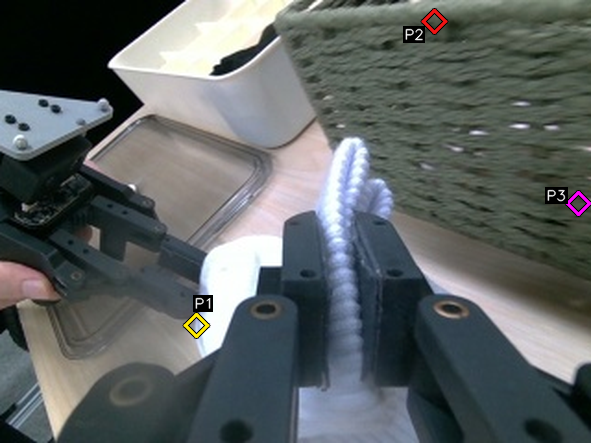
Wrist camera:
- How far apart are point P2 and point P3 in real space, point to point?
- Estimated: 8 centimeters.
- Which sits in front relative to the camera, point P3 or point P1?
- I'd say point P3.
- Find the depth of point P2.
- It's about 13 centimeters away.
